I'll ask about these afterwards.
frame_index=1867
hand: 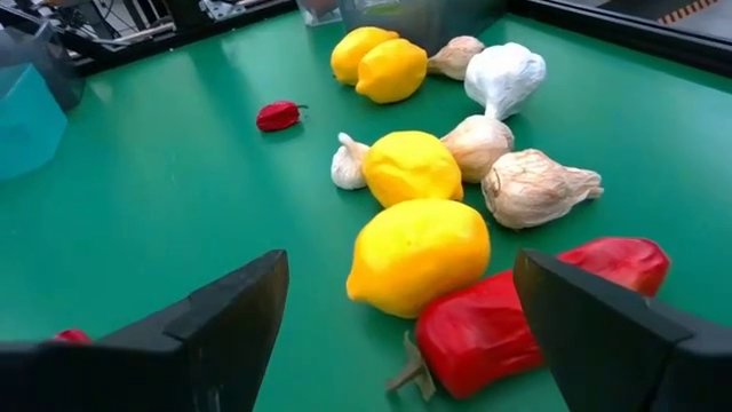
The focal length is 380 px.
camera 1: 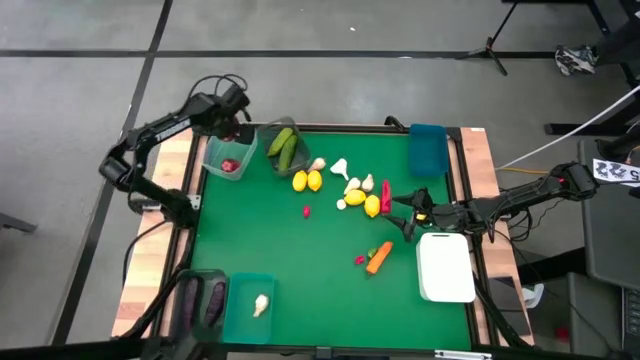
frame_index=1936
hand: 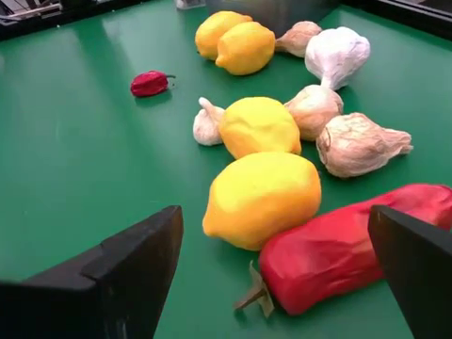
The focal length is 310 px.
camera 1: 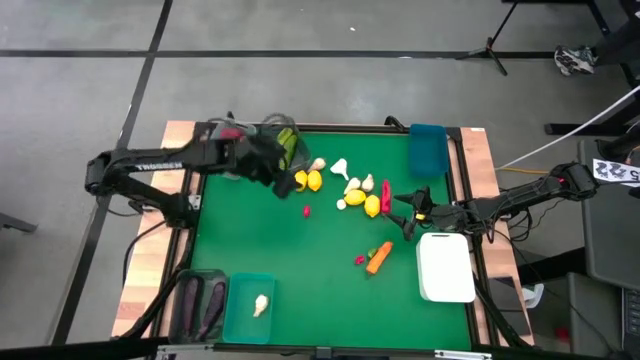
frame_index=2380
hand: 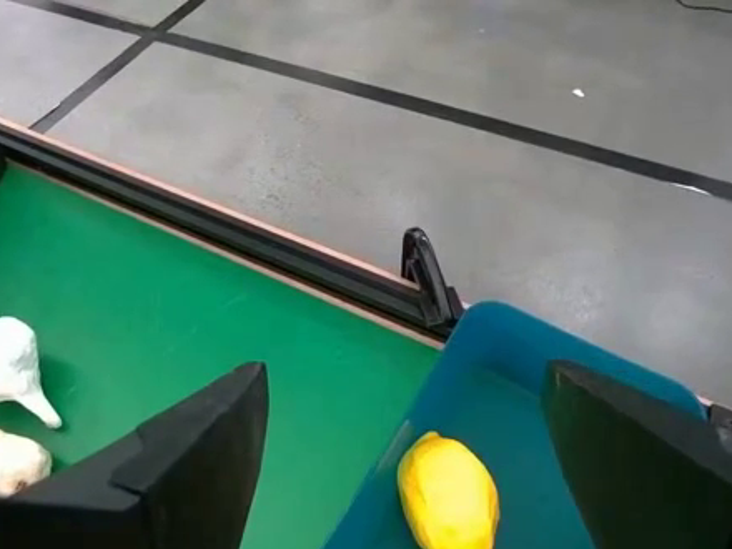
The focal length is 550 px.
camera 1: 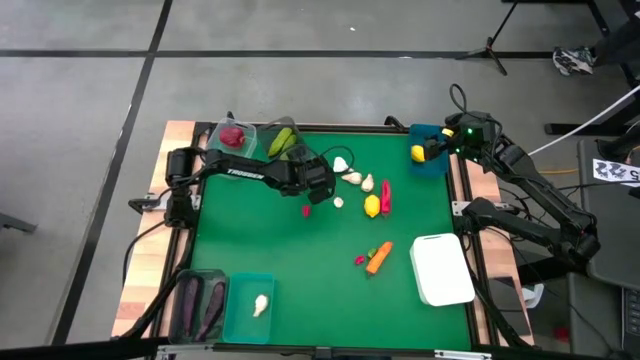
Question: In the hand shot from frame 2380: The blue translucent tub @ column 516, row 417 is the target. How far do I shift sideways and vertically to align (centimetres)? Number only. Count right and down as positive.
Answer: (9.3, 13.2)

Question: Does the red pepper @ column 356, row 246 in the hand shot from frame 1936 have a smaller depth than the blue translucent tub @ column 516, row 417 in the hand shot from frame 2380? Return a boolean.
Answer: True

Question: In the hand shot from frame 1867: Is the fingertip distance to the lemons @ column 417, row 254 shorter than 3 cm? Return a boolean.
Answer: False

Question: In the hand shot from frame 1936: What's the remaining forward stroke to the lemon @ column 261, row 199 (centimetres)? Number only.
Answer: 4.9

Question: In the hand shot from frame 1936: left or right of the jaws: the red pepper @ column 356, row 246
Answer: right

